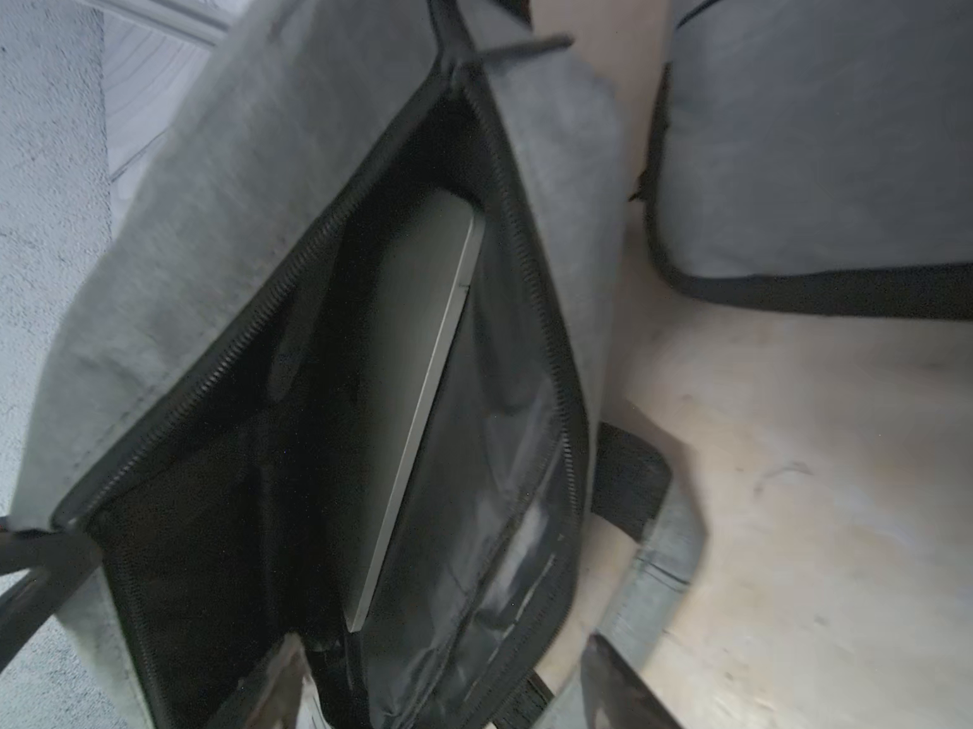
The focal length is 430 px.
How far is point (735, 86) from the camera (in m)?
0.12
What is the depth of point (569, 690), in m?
0.19
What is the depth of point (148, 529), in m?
0.17
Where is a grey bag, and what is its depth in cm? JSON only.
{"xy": [351, 101], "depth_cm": 9.6}
